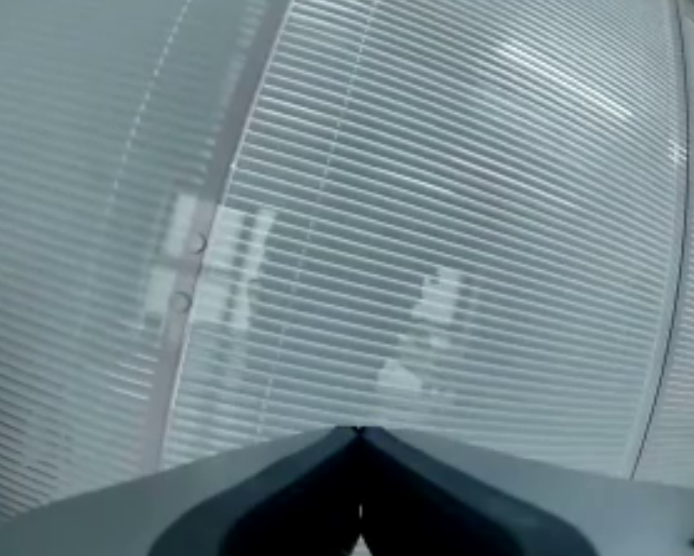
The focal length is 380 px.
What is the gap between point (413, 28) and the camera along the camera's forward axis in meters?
0.634

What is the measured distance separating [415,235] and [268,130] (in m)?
0.310

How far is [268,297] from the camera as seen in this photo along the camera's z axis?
60.2cm

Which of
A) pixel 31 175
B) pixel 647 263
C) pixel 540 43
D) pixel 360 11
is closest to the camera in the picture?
pixel 31 175

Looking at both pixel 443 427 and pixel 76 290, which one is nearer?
pixel 76 290

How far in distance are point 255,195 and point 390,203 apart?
0.229 m

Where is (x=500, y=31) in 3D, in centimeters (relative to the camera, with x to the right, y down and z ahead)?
(32.9, -52.3, 66.9)

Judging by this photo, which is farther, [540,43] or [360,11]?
[540,43]

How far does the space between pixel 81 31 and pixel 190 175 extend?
0.360m

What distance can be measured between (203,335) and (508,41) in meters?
0.833

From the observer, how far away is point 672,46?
0.776 meters

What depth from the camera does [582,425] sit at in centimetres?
73.0

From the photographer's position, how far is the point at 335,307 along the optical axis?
24.57 inches

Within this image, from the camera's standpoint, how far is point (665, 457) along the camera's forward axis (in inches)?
30.89

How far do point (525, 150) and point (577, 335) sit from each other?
0.400 metres

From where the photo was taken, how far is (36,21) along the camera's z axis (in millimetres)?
484

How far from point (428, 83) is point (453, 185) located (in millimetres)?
202

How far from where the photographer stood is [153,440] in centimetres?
56.6

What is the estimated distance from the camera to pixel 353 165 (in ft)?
2.039

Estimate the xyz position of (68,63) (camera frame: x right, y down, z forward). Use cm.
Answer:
(-49.3, -36.8, 51.0)

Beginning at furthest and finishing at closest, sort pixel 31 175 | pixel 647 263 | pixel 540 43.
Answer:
pixel 647 263 → pixel 540 43 → pixel 31 175

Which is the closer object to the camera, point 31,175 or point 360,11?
point 31,175

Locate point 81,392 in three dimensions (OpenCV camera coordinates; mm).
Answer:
(-437, 197, 541)
